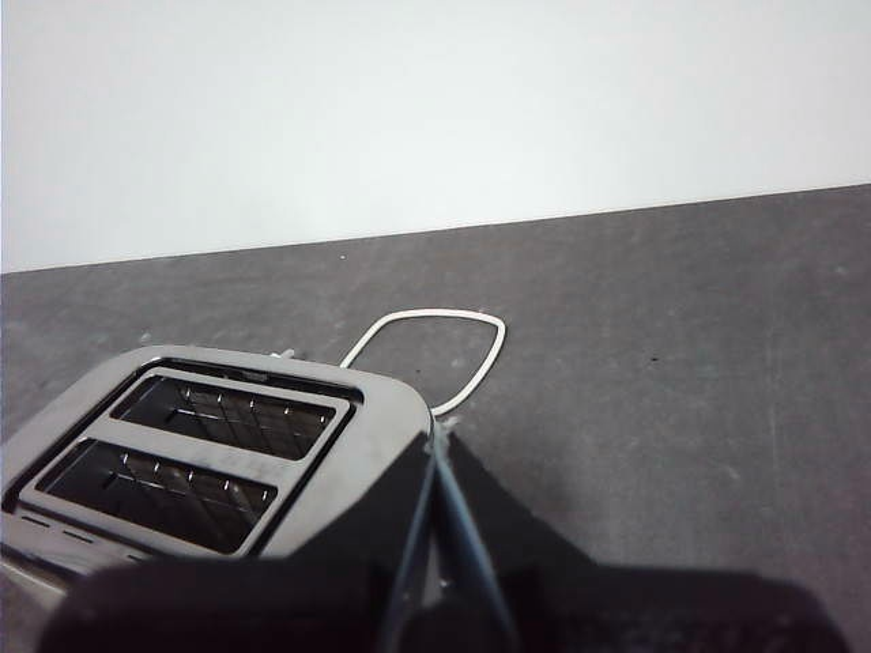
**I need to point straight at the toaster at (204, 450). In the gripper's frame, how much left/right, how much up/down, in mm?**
Left by 123 mm, down by 101 mm.

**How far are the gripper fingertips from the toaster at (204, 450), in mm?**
221 mm.

